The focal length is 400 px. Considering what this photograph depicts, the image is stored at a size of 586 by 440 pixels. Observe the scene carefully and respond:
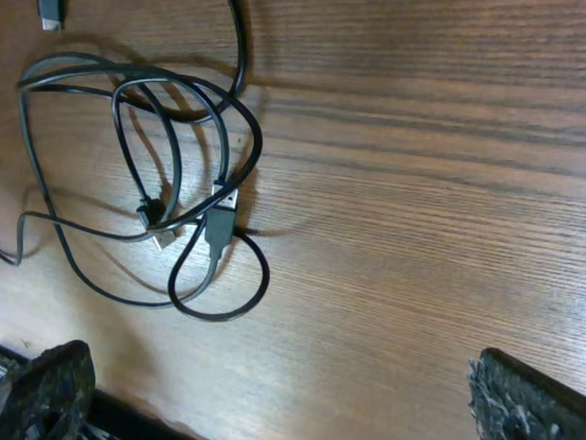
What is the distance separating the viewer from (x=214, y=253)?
0.214 m

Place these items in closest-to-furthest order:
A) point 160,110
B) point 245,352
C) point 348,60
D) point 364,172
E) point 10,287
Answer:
point 348,60 → point 364,172 → point 160,110 → point 245,352 → point 10,287

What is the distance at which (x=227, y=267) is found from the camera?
9.12 inches

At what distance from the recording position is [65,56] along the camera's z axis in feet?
0.656

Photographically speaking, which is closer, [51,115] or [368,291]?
[368,291]

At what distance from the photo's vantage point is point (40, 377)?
0.241 ft

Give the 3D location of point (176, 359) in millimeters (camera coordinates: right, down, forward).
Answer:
(-95, 114, 322)

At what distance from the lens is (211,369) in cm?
30.4

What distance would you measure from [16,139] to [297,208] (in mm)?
209

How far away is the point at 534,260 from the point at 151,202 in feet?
0.618

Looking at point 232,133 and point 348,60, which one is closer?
point 348,60

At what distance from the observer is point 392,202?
6.43 inches

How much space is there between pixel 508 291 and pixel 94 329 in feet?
1.134

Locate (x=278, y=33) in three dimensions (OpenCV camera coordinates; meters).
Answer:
(-0.005, -0.070, 0.148)

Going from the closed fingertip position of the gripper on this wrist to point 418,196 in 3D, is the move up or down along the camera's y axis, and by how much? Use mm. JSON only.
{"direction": "up", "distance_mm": 44}

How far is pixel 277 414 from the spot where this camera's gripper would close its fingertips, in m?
0.228

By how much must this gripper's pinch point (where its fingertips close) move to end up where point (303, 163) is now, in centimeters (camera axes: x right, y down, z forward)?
(0.6, -5.9, 7.8)

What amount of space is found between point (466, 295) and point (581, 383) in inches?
2.37

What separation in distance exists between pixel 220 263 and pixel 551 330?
165mm

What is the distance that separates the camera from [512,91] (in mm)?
125

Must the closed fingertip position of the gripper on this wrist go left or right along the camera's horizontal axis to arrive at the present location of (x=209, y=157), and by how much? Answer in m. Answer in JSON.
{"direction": "left", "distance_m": 0.039}

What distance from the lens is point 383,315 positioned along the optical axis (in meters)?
0.197

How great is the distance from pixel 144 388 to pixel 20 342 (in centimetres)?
22.4

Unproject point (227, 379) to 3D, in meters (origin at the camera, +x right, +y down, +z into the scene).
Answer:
(-0.050, 0.121, 0.300)

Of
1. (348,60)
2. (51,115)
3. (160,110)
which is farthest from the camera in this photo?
(51,115)

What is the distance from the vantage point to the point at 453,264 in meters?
0.166

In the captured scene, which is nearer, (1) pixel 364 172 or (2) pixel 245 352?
(1) pixel 364 172
